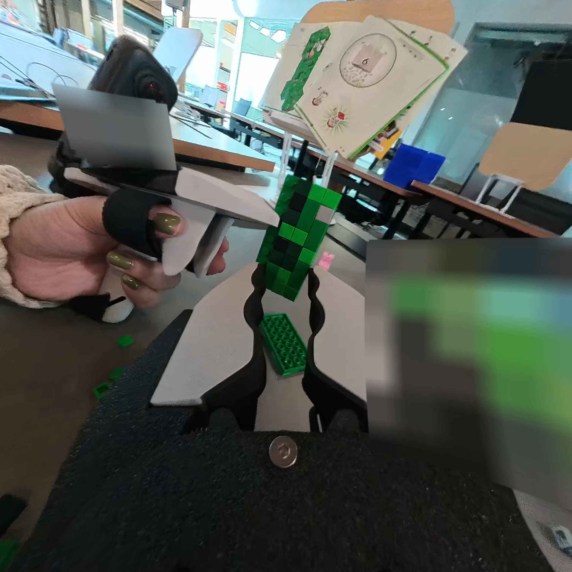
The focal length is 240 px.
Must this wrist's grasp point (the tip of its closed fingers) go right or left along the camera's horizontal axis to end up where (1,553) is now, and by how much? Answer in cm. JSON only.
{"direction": "left", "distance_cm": 10.4}

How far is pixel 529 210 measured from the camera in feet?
5.885

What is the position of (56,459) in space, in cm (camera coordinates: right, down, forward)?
(-11.1, 8.4, 11.6)

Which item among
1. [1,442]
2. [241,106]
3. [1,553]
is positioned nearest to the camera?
[1,553]

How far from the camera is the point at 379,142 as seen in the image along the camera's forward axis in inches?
14.85

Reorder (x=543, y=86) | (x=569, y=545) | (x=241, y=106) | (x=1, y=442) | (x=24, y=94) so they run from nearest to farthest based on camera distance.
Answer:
(x=1, y=442), (x=569, y=545), (x=24, y=94), (x=543, y=86), (x=241, y=106)

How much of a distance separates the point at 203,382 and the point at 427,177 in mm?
2028

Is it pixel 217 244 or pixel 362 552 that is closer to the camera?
pixel 362 552

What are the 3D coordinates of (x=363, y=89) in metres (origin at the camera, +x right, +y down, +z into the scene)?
(0.122, -0.311, 0.380)

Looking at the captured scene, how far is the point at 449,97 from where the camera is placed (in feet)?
10.117

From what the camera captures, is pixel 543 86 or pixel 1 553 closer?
pixel 1 553

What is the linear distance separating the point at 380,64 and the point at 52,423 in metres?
0.555

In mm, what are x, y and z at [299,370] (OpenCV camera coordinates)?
(11, 69, 198)

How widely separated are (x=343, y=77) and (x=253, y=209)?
41.0 cm

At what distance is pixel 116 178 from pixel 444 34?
491 millimetres

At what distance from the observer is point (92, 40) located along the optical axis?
4.348m

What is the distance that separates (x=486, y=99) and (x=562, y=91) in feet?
8.853

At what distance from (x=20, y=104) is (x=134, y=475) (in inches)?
25.15

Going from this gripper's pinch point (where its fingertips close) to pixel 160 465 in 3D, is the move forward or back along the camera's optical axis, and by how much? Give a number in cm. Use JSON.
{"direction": "back", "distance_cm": 9.6}

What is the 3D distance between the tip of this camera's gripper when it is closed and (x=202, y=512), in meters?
0.114

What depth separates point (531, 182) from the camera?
113.8 centimetres

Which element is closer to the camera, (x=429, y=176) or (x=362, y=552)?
(x=362, y=552)

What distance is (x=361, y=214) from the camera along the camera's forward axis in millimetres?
2226

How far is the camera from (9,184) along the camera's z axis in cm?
14.9

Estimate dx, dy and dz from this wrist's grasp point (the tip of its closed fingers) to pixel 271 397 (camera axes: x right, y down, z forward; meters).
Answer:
(-0.011, 0.092, 0.033)

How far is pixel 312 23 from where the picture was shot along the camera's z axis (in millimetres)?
490

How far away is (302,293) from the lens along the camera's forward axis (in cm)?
30.0
